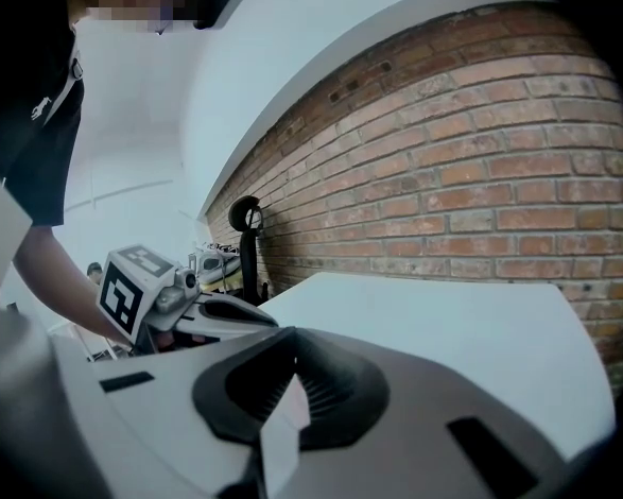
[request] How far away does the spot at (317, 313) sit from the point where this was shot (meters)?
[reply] 0.401 meters.
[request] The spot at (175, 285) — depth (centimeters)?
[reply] 14.4 centimeters.
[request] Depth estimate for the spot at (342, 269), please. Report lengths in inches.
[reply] 24.0 inches.
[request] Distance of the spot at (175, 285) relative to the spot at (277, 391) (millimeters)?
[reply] 154 millimeters.
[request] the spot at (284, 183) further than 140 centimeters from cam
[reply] No.
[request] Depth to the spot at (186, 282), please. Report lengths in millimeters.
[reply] 154 millimeters.
